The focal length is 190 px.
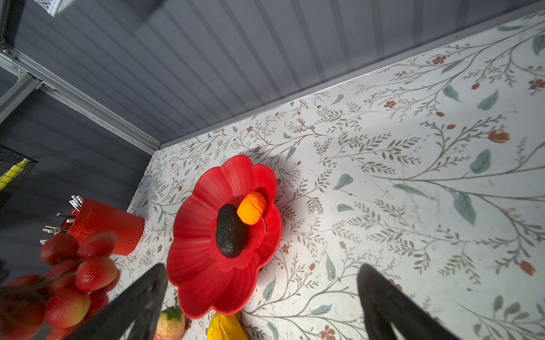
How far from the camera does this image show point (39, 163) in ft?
1.796

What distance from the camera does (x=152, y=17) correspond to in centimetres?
38.8

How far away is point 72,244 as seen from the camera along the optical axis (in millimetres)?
234

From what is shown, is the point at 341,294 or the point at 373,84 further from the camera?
the point at 373,84

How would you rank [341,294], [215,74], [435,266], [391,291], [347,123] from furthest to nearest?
[215,74], [347,123], [341,294], [435,266], [391,291]

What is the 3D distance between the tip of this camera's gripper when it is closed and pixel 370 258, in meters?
0.199

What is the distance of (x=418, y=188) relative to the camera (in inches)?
9.35

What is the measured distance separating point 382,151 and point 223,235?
273 millimetres

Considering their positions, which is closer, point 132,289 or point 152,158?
point 132,289

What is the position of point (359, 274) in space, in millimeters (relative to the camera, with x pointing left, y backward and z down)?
(-48, -94, 51)

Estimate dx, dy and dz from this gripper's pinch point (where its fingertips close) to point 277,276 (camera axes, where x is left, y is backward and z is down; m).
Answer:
(-0.022, -0.190, 0.104)

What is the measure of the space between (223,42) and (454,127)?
1.370ft

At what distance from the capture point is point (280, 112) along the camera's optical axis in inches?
17.76

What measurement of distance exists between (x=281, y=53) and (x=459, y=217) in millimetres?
382

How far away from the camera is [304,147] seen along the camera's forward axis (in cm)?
36.6

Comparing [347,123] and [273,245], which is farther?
[347,123]

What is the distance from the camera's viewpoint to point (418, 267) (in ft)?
0.677

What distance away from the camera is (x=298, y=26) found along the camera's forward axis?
14.07 inches

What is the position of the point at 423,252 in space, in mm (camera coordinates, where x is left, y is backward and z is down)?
(-177, -210, 89)

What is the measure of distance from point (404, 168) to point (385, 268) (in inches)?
4.90

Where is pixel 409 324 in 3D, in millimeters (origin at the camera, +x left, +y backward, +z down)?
(-48, -62, 48)

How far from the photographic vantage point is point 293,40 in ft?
1.246

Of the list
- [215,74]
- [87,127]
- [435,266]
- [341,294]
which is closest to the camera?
[435,266]

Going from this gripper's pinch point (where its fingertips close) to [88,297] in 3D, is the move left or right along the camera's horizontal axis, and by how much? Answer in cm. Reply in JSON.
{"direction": "left", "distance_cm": 18.9}

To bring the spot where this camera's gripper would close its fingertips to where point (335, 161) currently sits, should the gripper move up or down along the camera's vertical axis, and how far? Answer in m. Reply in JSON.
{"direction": "up", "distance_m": 0.057}

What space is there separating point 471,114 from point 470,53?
0.101 metres
